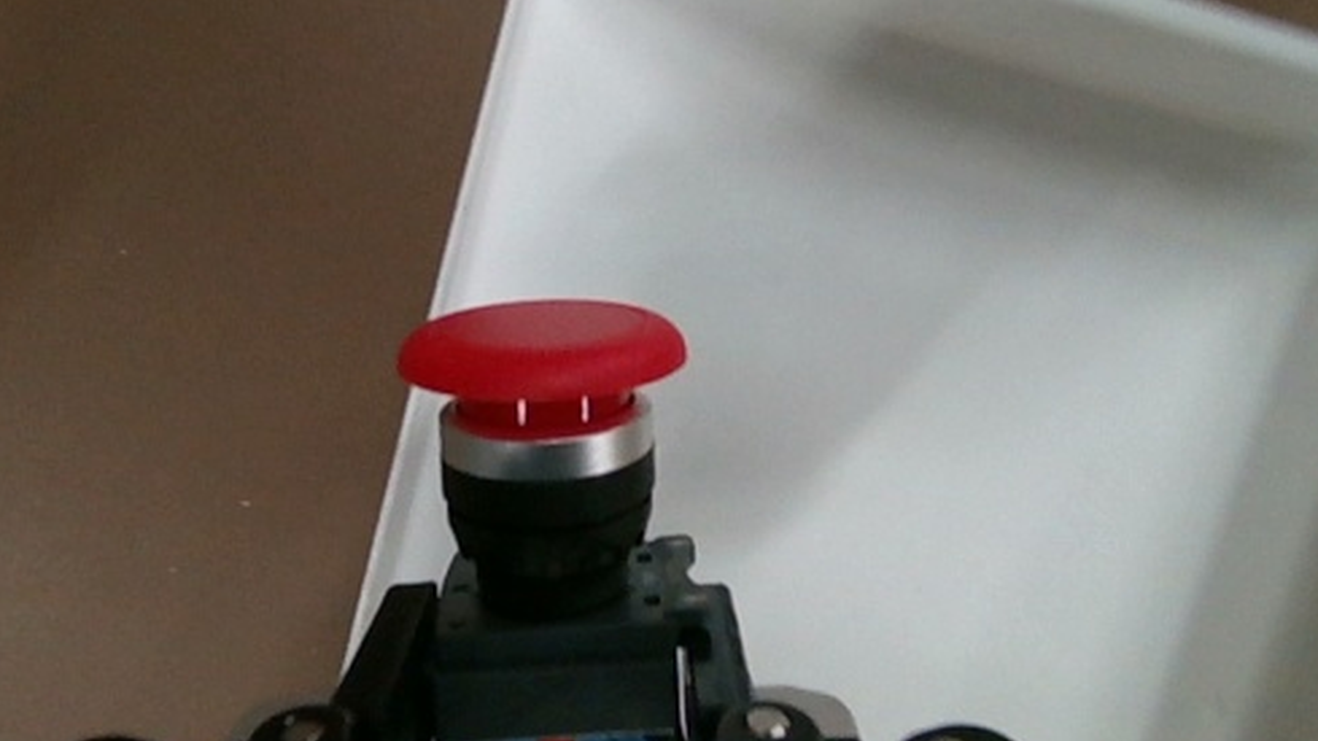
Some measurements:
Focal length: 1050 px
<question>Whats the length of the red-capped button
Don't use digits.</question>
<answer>four centimetres</answer>
